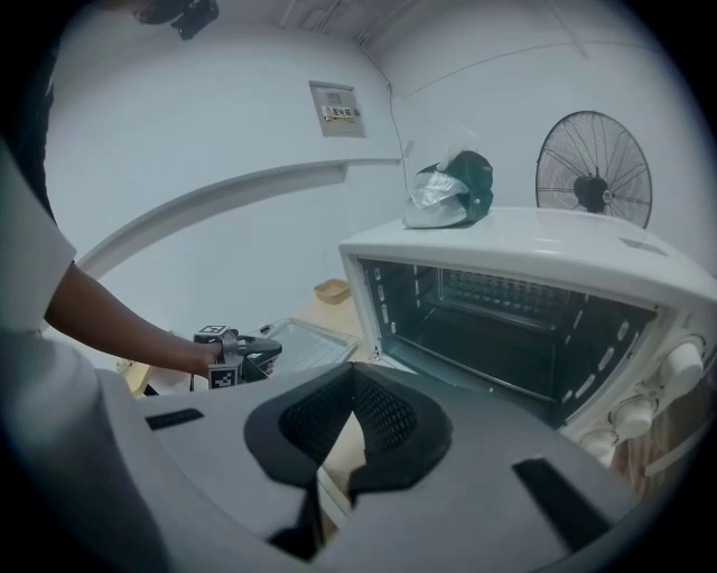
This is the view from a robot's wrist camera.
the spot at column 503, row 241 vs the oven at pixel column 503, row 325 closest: the spot at column 503, row 241
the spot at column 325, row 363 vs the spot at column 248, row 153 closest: the spot at column 325, row 363
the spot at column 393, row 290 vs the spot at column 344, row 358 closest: the spot at column 393, row 290
